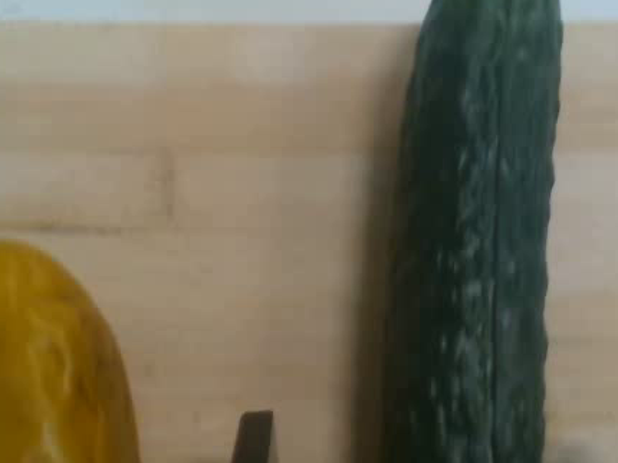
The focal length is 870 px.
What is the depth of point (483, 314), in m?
0.197
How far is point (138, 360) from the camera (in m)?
0.232
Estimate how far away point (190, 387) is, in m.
0.230
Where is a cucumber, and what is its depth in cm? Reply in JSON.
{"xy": [466, 338], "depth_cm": 19.5}
